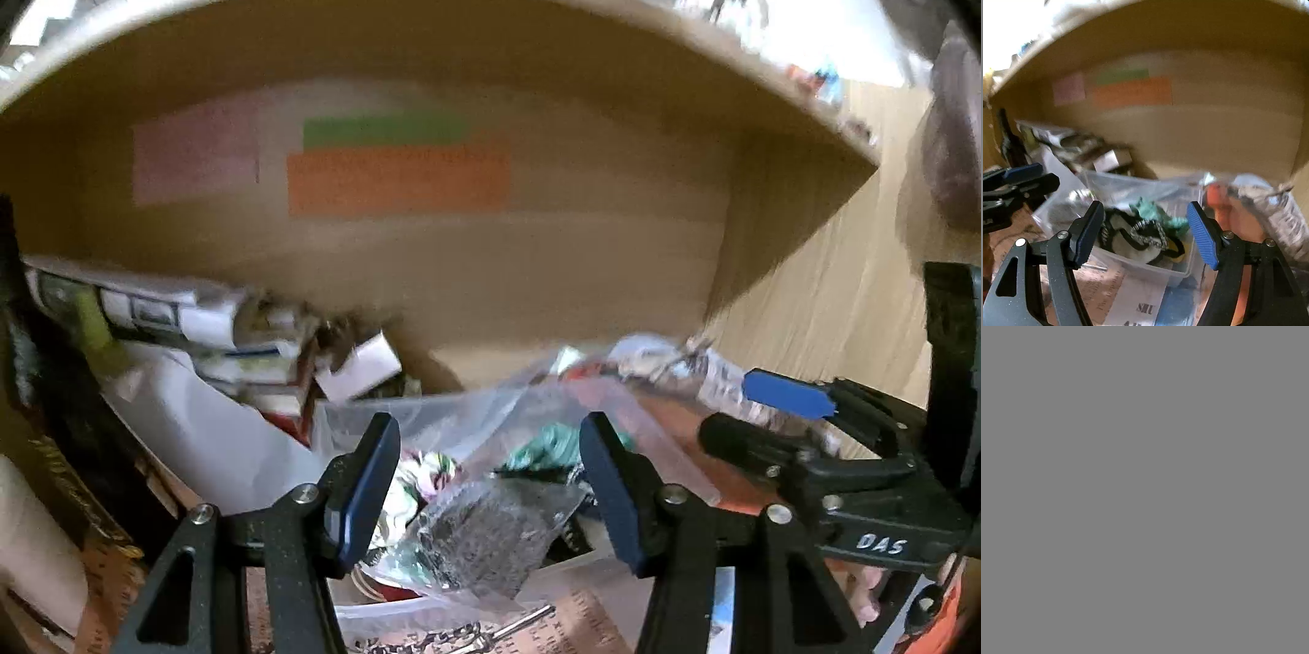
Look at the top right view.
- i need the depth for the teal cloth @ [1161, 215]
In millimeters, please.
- It's roughly 226 millimeters from the lens.
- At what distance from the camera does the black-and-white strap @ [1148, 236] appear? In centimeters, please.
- Depth: 19.6 centimeters.
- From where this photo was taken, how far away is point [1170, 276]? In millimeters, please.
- I'd say 143 millimeters.
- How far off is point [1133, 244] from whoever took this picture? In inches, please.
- About 7.4 inches.
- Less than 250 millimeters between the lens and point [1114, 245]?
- Yep.
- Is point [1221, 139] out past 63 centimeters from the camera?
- Nope.
